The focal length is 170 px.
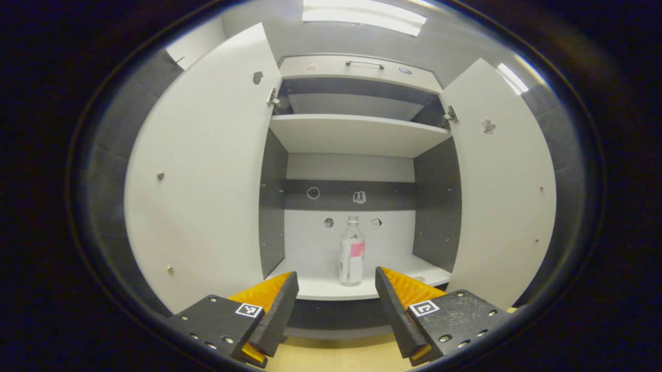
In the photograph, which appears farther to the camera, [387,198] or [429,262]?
[387,198]

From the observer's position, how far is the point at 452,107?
1.061ft

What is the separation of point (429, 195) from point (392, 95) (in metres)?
0.404

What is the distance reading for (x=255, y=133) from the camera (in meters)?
0.295

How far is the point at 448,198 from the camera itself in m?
0.395

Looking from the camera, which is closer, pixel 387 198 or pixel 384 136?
pixel 384 136

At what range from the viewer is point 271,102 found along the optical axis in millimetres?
334

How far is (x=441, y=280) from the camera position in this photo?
0.981 ft

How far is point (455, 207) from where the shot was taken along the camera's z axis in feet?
1.180

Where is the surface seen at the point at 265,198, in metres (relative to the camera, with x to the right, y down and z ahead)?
(-0.161, 0.029, 0.378)

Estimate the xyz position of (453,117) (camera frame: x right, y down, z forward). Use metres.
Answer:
(0.345, -0.229, 0.330)

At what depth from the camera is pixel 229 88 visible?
0.170 m

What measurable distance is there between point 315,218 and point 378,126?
40.5cm

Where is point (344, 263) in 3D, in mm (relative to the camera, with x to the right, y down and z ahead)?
(31, 213, 371)

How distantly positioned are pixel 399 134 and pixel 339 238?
44.4cm

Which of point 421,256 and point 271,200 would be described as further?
point 421,256

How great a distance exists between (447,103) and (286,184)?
0.635 metres

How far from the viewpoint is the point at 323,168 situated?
1.990 ft

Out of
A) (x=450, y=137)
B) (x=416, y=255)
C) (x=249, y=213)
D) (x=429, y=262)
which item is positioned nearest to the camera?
(x=249, y=213)

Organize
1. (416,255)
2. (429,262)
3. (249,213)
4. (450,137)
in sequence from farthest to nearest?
(416,255) → (429,262) → (450,137) → (249,213)

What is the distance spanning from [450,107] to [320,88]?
0.401 metres

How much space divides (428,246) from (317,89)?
69.8 centimetres

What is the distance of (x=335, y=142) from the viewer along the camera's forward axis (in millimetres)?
516
